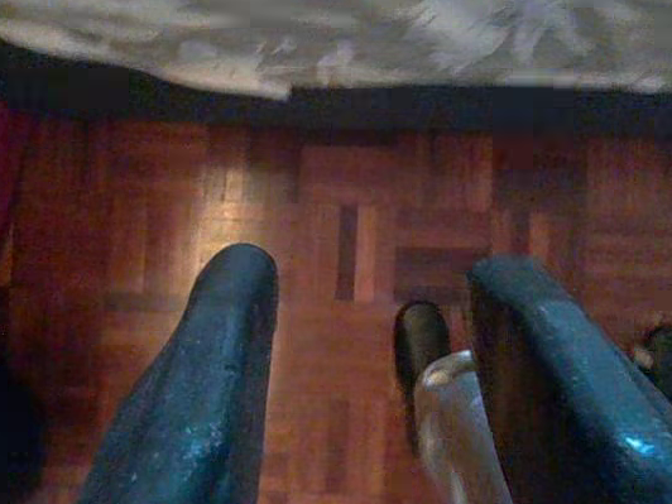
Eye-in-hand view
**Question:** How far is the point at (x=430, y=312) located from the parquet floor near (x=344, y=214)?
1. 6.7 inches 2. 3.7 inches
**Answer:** 1

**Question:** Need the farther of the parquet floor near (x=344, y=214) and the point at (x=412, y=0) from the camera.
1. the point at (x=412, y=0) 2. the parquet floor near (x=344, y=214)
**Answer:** 2

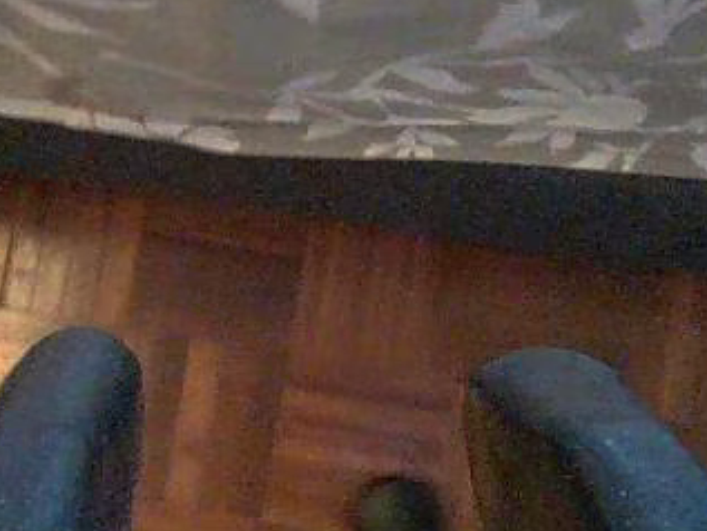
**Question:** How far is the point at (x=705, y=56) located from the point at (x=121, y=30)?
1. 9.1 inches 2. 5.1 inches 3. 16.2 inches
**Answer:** 1

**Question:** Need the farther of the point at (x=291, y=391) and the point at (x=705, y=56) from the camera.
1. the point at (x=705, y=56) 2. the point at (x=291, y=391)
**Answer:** 2

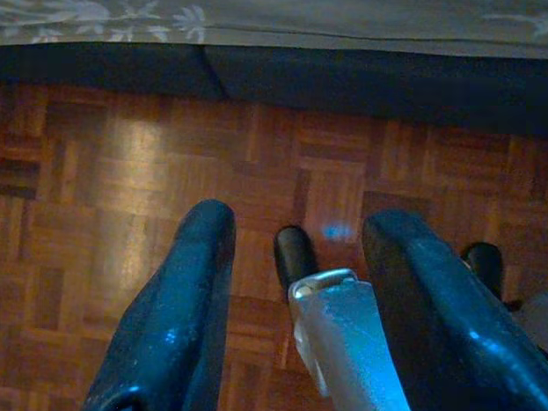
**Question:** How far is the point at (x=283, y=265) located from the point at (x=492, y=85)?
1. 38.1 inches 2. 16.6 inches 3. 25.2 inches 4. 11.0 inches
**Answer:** 2

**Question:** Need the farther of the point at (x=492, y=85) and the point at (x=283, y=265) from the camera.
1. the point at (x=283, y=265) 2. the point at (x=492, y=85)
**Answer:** 1

